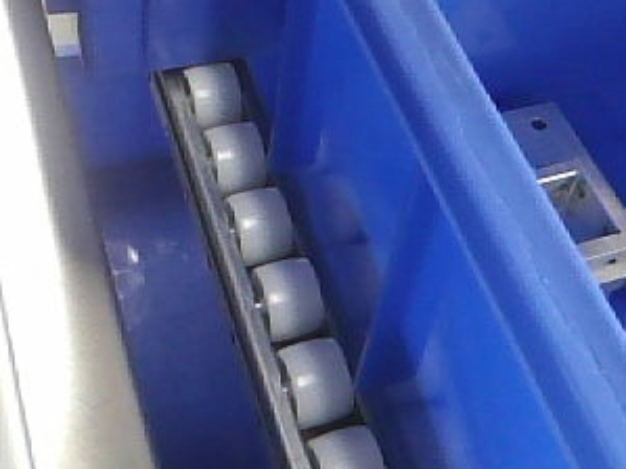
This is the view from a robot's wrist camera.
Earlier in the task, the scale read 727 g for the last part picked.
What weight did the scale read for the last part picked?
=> The scale read 727 g.
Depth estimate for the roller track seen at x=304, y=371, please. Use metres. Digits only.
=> 0.400
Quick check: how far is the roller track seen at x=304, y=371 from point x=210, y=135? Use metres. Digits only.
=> 0.125
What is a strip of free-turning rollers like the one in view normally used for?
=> Letting items slide along easily
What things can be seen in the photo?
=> There is a row of rollers in a dark rail, blue walls or panels, a metal bracket with holes, and a pale metallic surface along the left edge.
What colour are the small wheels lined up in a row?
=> The small wheels are light grey.
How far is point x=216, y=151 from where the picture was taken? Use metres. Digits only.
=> 0.462
